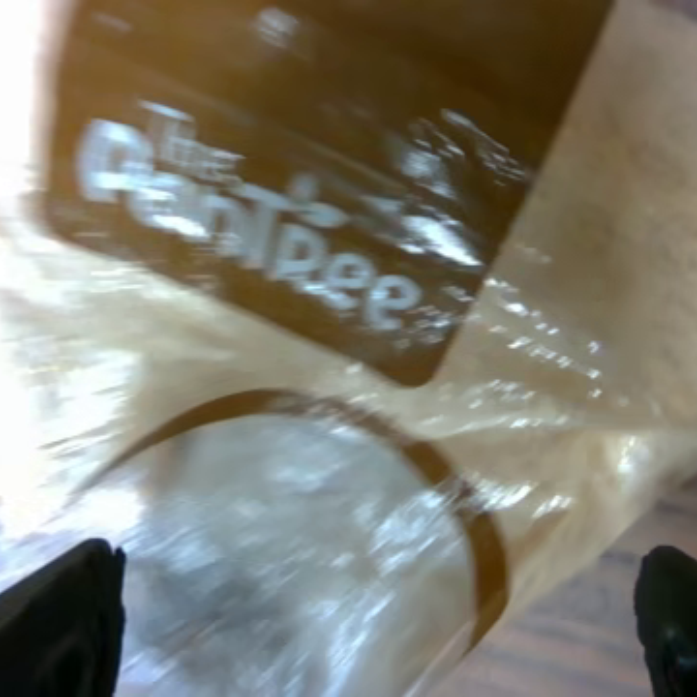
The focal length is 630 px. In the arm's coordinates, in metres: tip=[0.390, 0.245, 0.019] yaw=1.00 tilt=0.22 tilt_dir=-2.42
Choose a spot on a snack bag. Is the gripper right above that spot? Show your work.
Snack bag: at (364, 291)
Spot straight below the gripper: (412, 519)
Gap right in the image: about -0.009 m
Gap up in the image: about 0.038 m
Image right, in the arm's axes = (cos(yaw), sin(yaw)) = (cos(1.00), sin(1.00)) = (0.540, 0.841)
Image up, in the arm's axes = (-sin(yaw), cos(yaw)) = (-0.841, 0.540)
Move = gap right * image right + gap up * image up = -0.009 * (0.540, 0.841) + 0.038 * (-0.841, 0.540) = (-0.037, 0.013) m
Target = tip + move = (0.390, 0.245) + (-0.037, 0.013) = (0.353, 0.258) m
Distance to move = sqrt((-0.037)^2 + 0.013^2) = 0.039 m
Lined up (within 0.02 m)? 0.039 >= 0.02, so no
